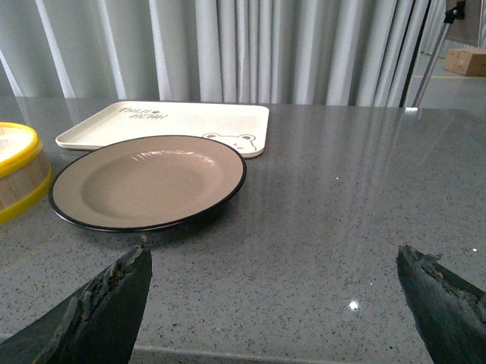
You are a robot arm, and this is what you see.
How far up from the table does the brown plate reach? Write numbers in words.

five centimetres

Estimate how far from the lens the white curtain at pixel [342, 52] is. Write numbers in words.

seventy-two centimetres

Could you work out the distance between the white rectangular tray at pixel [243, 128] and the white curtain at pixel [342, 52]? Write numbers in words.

thirty-two centimetres

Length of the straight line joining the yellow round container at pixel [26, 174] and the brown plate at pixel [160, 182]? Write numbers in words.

sixteen centimetres

